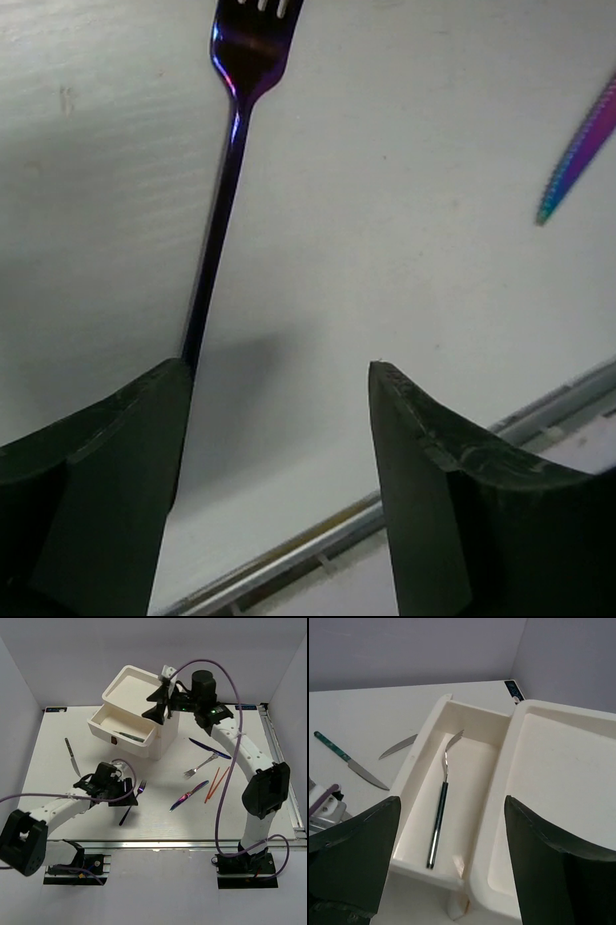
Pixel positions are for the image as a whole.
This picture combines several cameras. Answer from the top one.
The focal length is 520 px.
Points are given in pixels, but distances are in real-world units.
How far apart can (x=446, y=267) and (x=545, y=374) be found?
116 millimetres

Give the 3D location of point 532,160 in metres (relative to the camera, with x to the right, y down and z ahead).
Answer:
(0.096, -0.063, 0.225)

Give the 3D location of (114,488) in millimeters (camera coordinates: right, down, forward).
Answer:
(-34, 32, 91)

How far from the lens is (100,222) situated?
0.492 ft

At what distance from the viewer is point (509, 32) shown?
0.194 m

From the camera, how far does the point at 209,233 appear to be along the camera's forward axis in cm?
16.6

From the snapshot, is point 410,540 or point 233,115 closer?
point 410,540

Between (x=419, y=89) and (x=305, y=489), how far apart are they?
0.170 m

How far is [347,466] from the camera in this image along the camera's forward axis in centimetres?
24.2

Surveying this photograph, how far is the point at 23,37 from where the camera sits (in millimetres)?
125

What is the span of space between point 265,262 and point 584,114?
0.160 m

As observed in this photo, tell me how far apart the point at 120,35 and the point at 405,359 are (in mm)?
165

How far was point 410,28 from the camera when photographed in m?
0.174

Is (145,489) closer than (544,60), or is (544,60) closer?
(145,489)

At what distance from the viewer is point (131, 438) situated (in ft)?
0.324

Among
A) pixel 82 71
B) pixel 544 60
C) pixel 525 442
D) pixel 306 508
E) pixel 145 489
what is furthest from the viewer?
pixel 525 442

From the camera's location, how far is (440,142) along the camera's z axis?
0.648 ft

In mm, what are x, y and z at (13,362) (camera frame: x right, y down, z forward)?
(-88, 16, 152)

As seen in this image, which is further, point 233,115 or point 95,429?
point 233,115

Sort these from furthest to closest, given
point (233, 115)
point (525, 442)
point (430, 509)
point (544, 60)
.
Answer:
1. point (525, 442)
2. point (544, 60)
3. point (233, 115)
4. point (430, 509)

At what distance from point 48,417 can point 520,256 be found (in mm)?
208

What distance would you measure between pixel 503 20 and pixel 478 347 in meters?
0.140

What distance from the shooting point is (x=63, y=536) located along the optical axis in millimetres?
71
